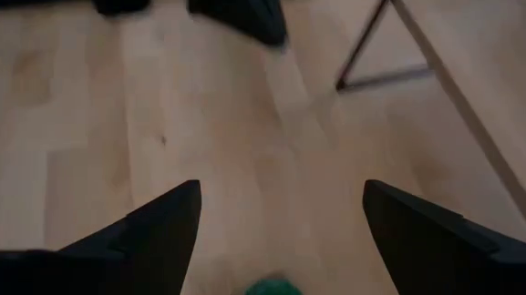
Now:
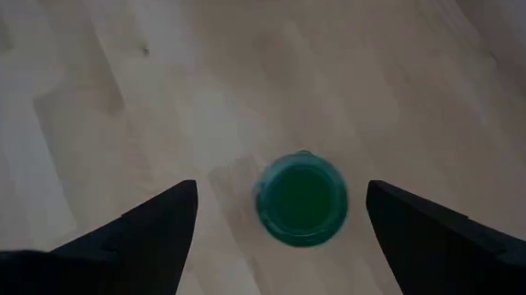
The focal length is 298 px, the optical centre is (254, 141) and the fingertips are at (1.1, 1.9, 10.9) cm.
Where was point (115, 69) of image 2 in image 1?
[132, 146]
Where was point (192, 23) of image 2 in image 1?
[209, 128]
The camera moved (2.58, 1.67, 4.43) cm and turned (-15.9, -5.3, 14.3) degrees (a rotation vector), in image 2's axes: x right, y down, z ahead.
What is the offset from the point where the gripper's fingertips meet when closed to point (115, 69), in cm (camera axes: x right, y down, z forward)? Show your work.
Same point in image 1: (132, 146)
Lens distortion: small
With the camera's turn undone = (132, 146) rotated by (15.9, 5.3, -14.3) degrees = (156, 90)
Shift in x = 156 − 115 = 41 px
Pixels from centre = 156 − 254 = -98 px
Depth = (focal length × move right − pixels from centre × move ahead) ÷ shift = (298 × 2.58 − (-98) × 4.43) ÷ 41 = (768.84 − (-434.14)) ÷ 41 = 1202.98 ÷ 41 = 29.3 cm
Right of the camera = (x − centre x) × depth ÷ focal length = (115 − 254) × 29.3 ÷ 298 = -13.7 cm
Down from the camera = (y − centre y) × depth ÷ focal length = (69 − 141) × 29.3 ÷ 298 = -7.1 cm
From the fingertips = (right, down, depth) − fingertips = (-13.7, -7.1, 29.3) − (1.1, 1.9, 10.9) = (-14.8, -9.0, 18.4) cm
Would the fingertips close on that exact spot? no
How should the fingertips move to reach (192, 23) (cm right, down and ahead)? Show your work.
Same point in image 1: (209, 128)
Lens distortion: small
With the camera's turn undone = (209, 128) rotated by (15.9, 5.3, -14.3) degrees = (223, 52)
Shift in x = 223 − 192 = 31 px
Pixels from centre = 223 − 254 = -31 px
Depth = (focal length × move right − pixels from centre × move ahead) ÷ shift = (298 × 2.58 − (-31) × 4.43) ÷ 31 = (768.84 − (-137.33)) ÷ 31 = 906.17 ÷ 31 = 29.2 cm
Right of the camera ≈ -6.0 cm
Down from the camera ≈ -11.7 cm
From the fingertips = (right, down, depth) − fingertips = (-6.0, -11.7, 29.2) − (1.1, 1.9, 10.9) = (-7.1, -13.6, 18.3) cm
Would the fingertips close on that exact spot? no
